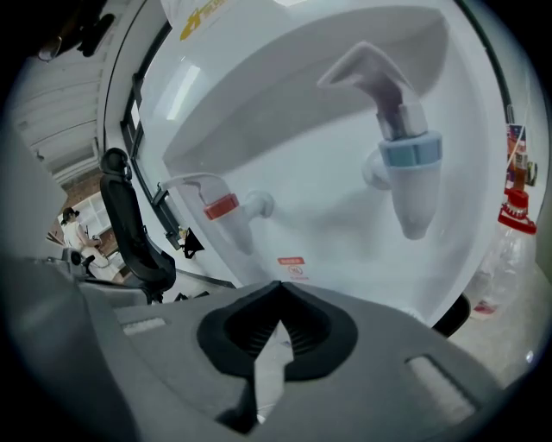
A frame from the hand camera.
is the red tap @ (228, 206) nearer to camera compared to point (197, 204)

Yes

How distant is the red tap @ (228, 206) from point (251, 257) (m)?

Straight line: 0.10 metres.

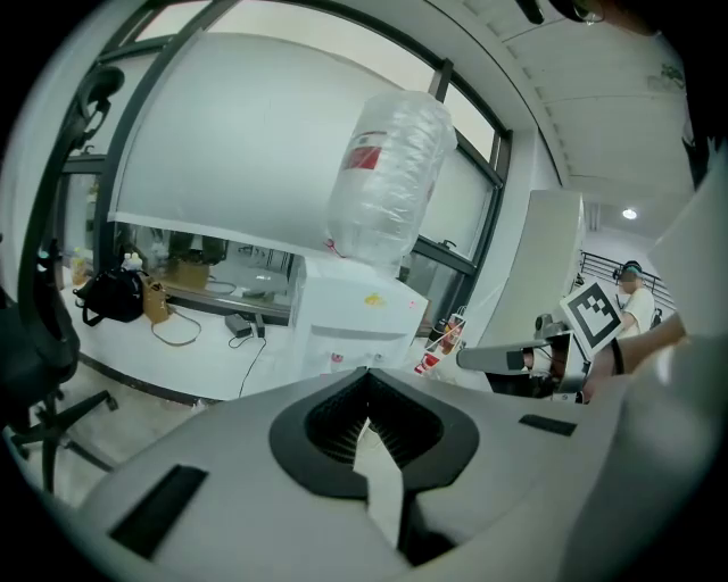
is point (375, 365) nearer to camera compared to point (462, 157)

Yes

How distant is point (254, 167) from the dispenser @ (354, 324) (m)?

Straight line: 0.88 metres.

